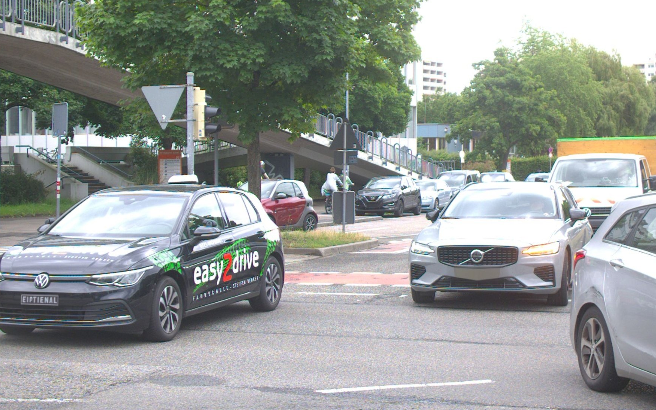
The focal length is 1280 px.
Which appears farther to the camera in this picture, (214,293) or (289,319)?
(289,319)

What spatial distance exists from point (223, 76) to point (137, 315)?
12805 mm

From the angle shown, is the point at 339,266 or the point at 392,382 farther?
the point at 339,266

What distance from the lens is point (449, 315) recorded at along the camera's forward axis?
1419cm

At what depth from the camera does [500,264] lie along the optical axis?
14.4 m

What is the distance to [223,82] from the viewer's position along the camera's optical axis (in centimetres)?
2537

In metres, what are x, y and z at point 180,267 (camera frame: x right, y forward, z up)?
(-1.38, 11.98, -0.58)

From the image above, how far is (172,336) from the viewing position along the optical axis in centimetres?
1211

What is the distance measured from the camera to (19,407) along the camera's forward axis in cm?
857

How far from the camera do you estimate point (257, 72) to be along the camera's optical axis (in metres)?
23.9

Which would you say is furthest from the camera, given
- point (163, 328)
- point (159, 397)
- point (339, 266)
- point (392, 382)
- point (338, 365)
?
point (339, 266)

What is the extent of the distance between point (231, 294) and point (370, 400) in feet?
13.9

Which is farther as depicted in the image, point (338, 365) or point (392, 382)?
point (338, 365)

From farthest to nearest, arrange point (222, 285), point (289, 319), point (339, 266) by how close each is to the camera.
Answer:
point (339, 266)
point (289, 319)
point (222, 285)

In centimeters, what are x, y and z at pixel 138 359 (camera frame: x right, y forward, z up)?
(-164, 1104, -132)

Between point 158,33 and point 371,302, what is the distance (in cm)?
1030

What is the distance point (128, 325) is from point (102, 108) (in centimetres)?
3787

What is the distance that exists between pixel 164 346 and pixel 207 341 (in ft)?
1.56

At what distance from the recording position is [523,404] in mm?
8841

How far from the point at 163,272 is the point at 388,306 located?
4183mm

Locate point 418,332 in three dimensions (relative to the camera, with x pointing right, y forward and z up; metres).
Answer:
(0.91, 12.93, -1.27)

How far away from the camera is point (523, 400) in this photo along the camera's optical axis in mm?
9002

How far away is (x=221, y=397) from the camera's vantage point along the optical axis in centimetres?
907
